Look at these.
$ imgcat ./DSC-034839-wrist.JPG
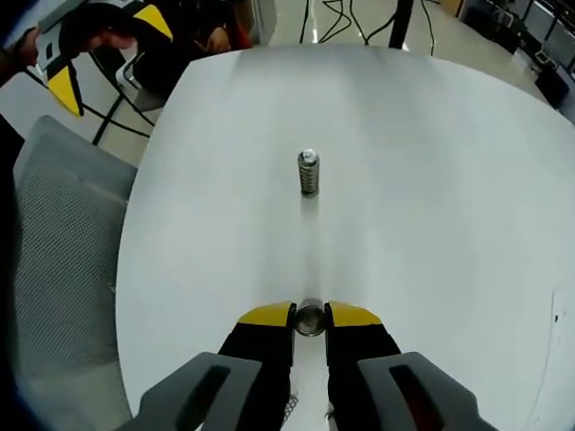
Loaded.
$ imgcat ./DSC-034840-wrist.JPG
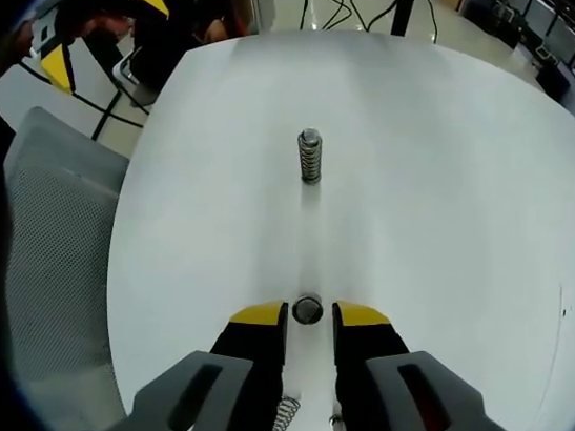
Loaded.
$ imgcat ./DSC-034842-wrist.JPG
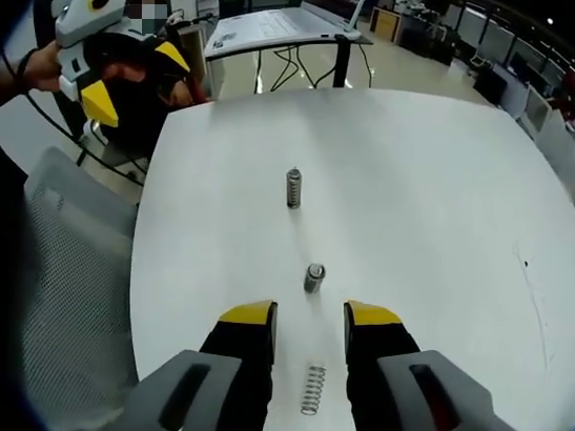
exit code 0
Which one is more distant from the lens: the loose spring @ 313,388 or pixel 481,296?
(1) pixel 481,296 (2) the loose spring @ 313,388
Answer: 1
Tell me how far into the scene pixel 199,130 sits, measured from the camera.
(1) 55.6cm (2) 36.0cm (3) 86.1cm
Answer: 2
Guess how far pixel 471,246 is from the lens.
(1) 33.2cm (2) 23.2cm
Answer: 2
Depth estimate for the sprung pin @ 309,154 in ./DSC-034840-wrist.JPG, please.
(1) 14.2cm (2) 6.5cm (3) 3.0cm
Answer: 1
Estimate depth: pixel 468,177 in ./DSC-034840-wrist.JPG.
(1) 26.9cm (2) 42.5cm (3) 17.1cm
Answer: 3
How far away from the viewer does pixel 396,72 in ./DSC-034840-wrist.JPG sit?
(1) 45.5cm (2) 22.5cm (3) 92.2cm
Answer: 2
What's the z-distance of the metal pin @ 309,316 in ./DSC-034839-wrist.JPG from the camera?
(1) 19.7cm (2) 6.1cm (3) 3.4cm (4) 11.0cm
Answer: 4
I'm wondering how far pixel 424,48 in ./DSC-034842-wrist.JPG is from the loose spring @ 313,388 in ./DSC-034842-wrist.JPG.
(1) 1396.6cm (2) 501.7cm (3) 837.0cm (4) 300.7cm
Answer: 2
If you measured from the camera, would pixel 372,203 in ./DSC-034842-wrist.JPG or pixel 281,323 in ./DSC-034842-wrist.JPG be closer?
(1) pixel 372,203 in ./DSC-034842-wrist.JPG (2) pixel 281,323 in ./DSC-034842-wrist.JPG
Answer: 2
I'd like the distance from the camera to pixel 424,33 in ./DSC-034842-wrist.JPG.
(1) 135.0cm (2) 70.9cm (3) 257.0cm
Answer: 3
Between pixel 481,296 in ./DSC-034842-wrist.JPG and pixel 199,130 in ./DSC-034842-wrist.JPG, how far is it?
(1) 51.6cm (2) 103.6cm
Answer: 1
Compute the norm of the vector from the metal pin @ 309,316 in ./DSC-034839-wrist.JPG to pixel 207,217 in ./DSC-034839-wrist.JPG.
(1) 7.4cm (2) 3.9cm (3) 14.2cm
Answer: 3
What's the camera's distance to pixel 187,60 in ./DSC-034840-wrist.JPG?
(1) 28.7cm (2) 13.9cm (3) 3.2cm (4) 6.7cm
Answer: 1
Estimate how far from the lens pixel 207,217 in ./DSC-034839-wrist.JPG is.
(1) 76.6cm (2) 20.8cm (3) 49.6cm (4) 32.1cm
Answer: 2
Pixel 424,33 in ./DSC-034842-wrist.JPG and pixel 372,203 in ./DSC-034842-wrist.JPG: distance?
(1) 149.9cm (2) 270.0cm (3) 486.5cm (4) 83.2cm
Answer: 3
